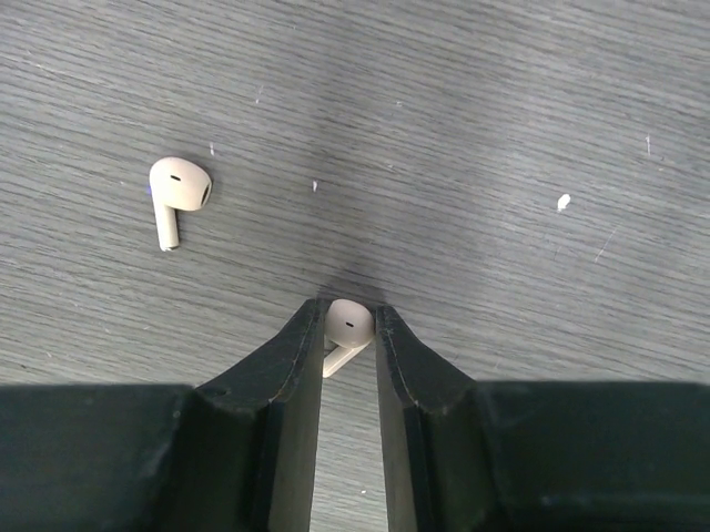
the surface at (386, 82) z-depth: 0.13 m.
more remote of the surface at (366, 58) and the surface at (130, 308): The surface at (130, 308).
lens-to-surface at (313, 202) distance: 0.14 m.
